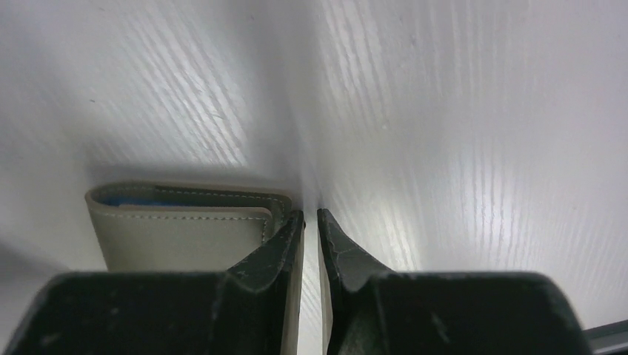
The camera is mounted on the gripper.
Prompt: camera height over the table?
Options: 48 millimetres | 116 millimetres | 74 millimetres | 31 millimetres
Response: 116 millimetres

